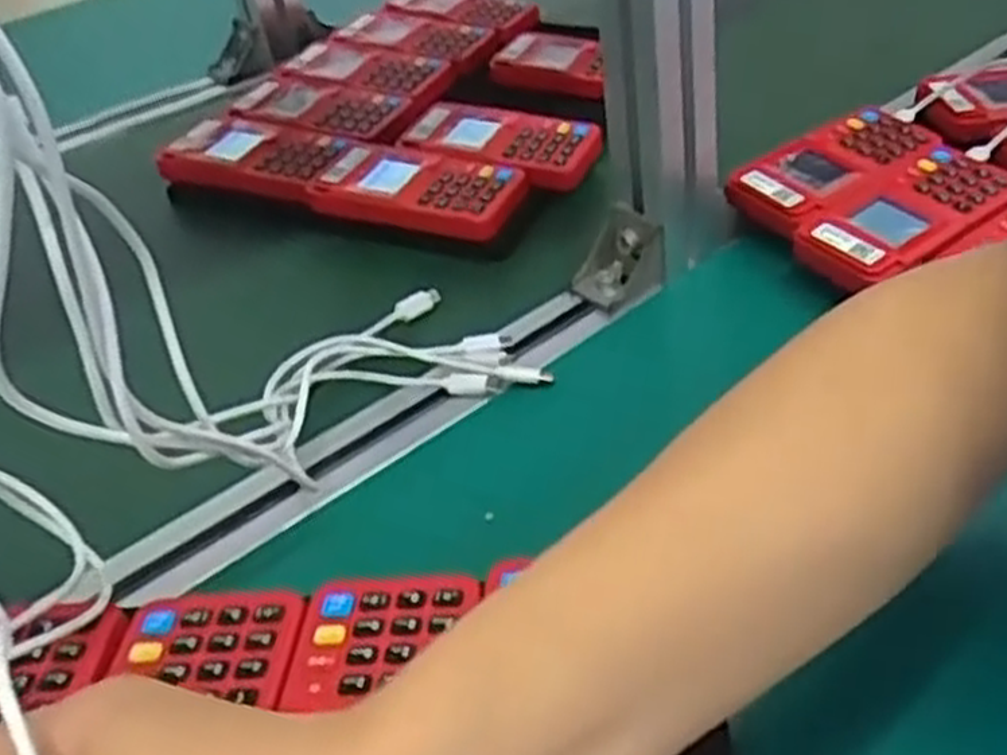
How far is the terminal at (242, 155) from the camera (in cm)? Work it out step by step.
Endpoints: (162, 147), (326, 170)
Actual span ≈ 10.5 cm
Span in the image = sqrt((326 - 162)^2 + (170 - 147)^2) = 166 px
Focal length ≈ 1020 px
Depth = focal length * actual span / span in the image = 1020 * 10.5 / 166 = 64.5 cm
